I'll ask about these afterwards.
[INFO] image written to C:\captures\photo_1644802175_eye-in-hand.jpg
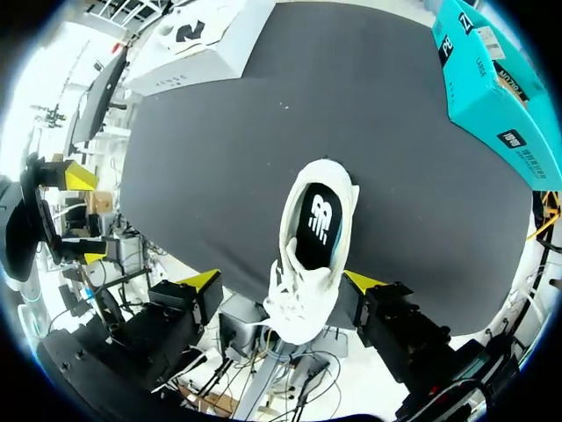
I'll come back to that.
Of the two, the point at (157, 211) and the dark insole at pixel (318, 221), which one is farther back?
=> The point at (157, 211).
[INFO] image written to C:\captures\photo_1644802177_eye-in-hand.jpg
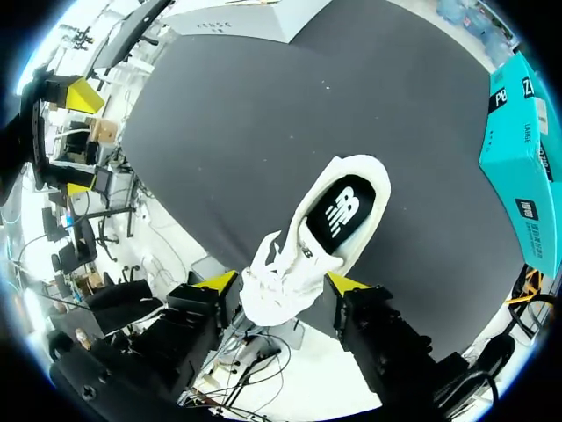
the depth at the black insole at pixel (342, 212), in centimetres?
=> About 21.2 cm.
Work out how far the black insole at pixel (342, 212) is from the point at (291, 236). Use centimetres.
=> About 7.5 cm.
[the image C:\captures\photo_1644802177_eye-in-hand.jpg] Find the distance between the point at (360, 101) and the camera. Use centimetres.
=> About 22.8 cm.
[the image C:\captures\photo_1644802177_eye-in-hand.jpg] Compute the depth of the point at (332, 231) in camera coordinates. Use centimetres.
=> About 22.1 cm.
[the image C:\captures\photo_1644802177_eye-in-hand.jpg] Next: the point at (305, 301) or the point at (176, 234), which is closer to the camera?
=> The point at (305, 301).
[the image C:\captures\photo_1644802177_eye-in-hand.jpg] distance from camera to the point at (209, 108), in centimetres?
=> About 29.4 cm.
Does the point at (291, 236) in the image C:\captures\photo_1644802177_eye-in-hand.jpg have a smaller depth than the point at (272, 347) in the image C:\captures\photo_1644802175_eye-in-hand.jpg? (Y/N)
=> Y.
